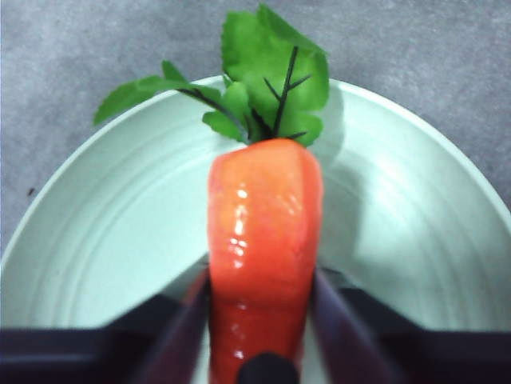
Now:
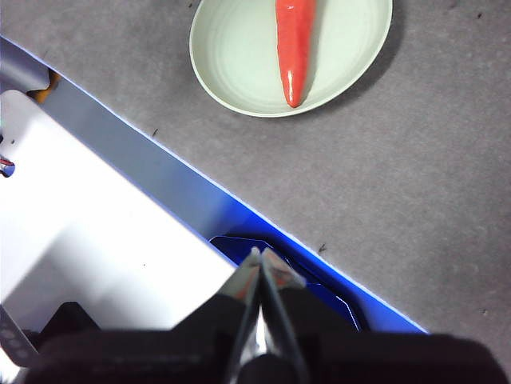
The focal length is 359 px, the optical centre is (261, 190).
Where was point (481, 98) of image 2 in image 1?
out of view
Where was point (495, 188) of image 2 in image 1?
out of view
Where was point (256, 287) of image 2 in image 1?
on the gripper
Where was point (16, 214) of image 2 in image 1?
out of view
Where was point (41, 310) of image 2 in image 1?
out of view
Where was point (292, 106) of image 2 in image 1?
out of view
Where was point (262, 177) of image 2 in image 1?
out of view
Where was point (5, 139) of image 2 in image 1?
out of view
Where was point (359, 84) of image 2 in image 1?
out of view
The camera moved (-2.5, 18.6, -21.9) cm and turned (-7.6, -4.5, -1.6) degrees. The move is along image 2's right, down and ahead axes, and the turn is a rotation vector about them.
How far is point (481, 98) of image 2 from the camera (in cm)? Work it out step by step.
Match in image 1: out of view, so can't triangulate
Depth: about 30.0 cm
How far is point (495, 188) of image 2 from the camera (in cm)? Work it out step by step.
Match in image 1: out of view, so can't triangulate
Depth: about 28.2 cm
